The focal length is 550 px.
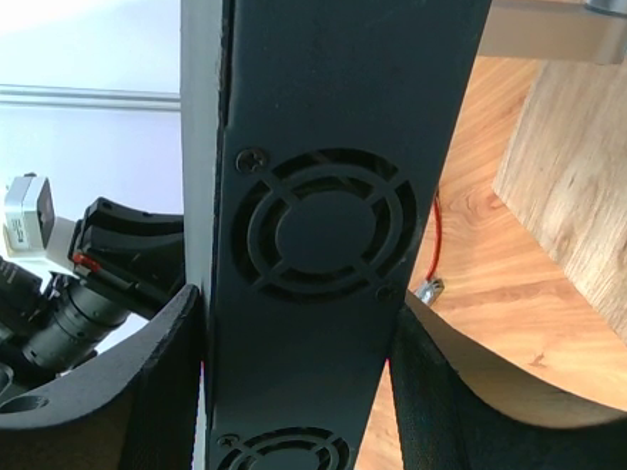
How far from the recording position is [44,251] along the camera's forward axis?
391 millimetres

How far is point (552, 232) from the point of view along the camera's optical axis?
460 millimetres

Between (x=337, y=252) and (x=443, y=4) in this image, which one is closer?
(x=443, y=4)

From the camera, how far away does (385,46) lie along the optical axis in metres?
0.086

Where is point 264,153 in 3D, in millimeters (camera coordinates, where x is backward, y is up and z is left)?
(-92, 14, 8)

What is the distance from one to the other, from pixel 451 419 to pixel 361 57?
5.5 centimetres

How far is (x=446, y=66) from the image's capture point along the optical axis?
0.296 feet

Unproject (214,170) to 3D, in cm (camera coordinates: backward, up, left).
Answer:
(-9.4, 1.1, 1.7)

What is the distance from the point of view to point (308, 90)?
0.088m

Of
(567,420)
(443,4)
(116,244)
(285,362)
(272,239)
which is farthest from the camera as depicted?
(116,244)

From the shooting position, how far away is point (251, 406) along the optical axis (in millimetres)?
132

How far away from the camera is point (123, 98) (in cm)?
108.5

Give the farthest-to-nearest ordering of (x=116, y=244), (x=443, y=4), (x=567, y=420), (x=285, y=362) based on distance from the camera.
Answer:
(x=116, y=244) → (x=285, y=362) → (x=443, y=4) → (x=567, y=420)

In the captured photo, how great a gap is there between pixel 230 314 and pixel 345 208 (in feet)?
0.107

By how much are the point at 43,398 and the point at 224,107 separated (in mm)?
49

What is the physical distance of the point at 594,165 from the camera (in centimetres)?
41.2

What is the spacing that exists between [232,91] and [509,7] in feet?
0.849

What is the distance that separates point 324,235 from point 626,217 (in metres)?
0.355

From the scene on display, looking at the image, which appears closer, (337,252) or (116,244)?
(337,252)

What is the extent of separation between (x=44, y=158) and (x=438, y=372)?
1112 mm

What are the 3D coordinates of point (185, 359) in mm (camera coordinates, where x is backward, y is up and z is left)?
(-104, -23, 24)

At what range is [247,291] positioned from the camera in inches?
4.33

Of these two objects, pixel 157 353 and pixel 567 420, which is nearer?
pixel 567 420
